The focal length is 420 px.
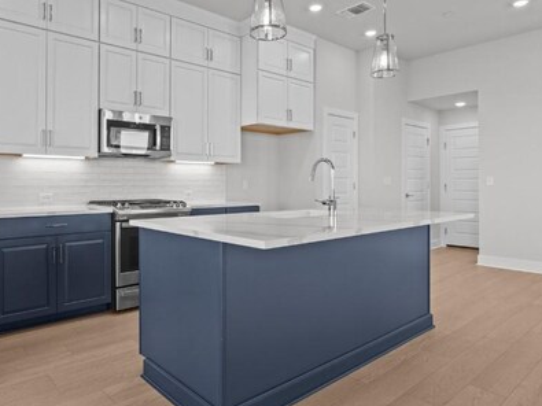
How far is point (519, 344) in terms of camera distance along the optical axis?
10.3ft

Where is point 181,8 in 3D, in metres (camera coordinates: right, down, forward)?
(-0.95, -2.05, 4.22)

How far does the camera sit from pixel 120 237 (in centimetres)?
354

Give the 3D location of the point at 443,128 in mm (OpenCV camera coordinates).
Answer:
(2998, -1333, 7596)

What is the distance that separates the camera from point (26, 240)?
3.04 m

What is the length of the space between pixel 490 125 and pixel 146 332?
5408 millimetres

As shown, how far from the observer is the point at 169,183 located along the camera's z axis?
458 cm

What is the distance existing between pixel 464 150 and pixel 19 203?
22.4 feet

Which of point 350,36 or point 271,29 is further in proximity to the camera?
point 350,36

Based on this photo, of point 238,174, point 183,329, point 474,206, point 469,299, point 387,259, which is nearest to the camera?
point 183,329

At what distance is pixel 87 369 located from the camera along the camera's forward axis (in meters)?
2.49

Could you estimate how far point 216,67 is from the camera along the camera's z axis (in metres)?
4.62

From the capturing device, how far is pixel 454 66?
6.19 meters

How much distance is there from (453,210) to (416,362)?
5.60m

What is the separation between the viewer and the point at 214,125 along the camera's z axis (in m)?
4.65

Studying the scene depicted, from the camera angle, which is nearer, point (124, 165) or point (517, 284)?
point (124, 165)

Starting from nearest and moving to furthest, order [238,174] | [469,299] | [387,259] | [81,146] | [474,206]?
[387,259], [81,146], [469,299], [238,174], [474,206]

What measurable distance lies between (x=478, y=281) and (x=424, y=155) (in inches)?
111

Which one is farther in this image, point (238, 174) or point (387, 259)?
point (238, 174)

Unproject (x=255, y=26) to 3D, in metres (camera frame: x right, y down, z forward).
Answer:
(-0.09, -0.94, 2.18)

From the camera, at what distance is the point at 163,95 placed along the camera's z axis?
13.5ft

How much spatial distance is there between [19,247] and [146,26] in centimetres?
238

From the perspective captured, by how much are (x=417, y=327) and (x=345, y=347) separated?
3.02ft
